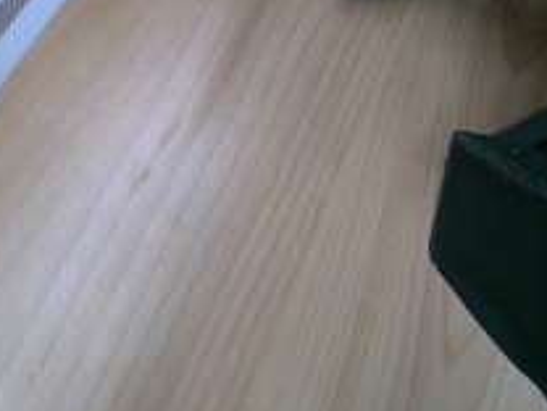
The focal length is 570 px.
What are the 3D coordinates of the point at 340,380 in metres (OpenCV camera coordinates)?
(0.021, 0.057, 0.198)

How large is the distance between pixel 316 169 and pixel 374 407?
0.085m

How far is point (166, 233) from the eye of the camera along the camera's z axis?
0.676 feet

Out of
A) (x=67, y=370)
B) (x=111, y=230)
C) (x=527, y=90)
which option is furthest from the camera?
(x=527, y=90)

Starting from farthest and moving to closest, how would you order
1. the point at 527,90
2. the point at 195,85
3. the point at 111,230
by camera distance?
the point at 527,90
the point at 195,85
the point at 111,230

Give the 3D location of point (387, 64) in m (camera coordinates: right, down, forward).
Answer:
(0.047, -0.060, 0.253)

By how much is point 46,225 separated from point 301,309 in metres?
0.096

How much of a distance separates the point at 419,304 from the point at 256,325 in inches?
2.25

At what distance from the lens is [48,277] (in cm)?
19.2

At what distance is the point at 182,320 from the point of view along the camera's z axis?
19.6 centimetres

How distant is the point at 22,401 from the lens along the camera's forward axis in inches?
6.94

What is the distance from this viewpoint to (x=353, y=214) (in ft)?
0.728

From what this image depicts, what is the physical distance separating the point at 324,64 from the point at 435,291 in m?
0.100

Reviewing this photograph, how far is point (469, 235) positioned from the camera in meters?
0.099

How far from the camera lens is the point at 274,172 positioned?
223mm

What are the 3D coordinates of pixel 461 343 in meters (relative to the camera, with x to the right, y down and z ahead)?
(0.061, 0.046, 0.210)

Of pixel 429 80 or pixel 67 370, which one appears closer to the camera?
pixel 67 370

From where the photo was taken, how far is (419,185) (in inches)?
9.12

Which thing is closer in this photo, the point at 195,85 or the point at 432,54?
the point at 195,85

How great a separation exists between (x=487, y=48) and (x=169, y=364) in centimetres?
18.9

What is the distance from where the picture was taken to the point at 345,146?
233mm

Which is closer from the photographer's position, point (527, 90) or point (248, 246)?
point (248, 246)

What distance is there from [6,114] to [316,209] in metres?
0.127
